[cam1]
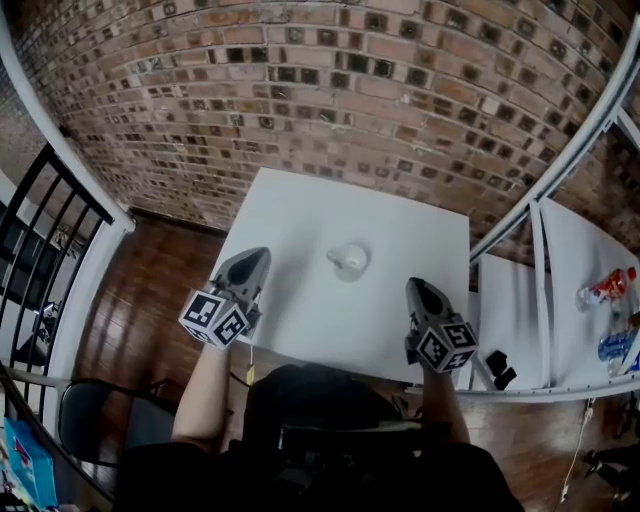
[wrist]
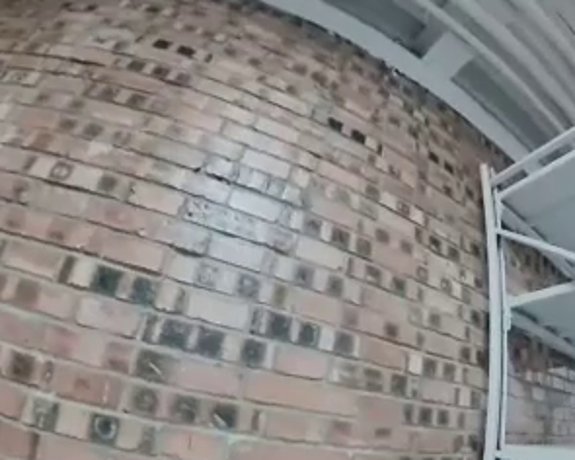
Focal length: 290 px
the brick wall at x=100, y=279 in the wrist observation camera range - 49.6 centimeters.
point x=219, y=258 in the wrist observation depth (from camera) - 58.2 centimeters.
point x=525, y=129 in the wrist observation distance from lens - 149.8 centimeters.
